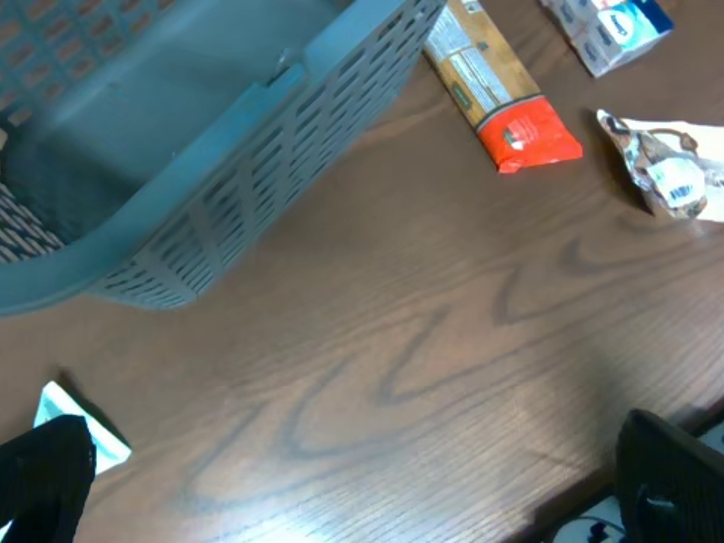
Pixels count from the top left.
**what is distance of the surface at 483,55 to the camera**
523 mm

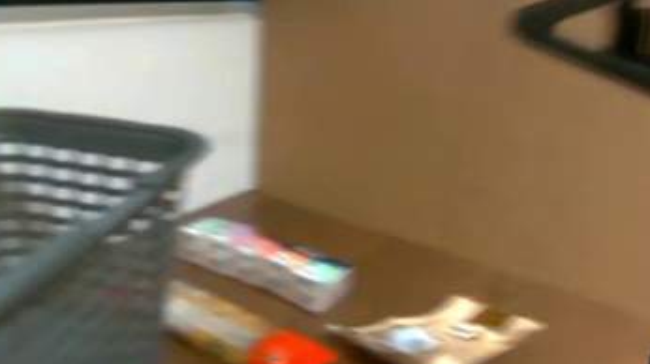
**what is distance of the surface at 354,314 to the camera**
859 mm

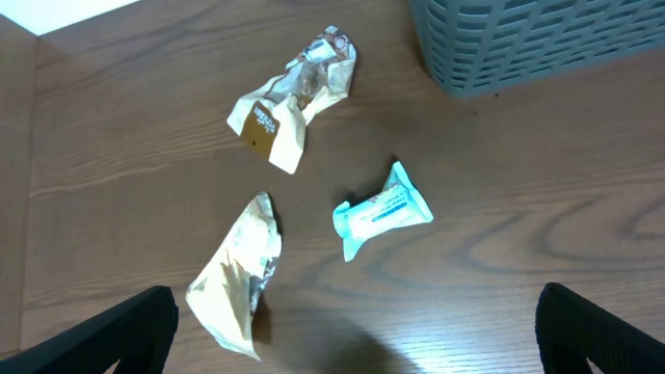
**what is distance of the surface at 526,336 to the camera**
394 mm

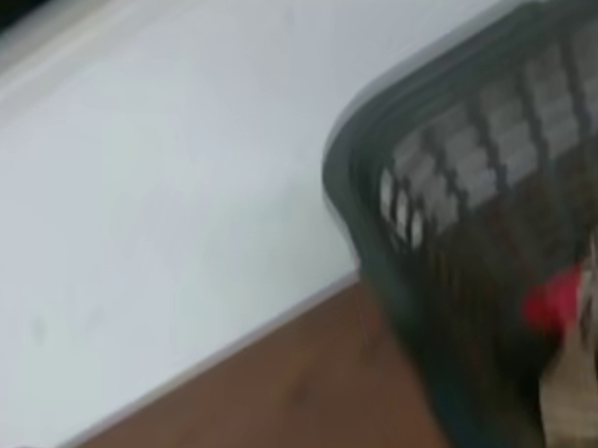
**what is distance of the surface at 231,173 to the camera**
571 mm

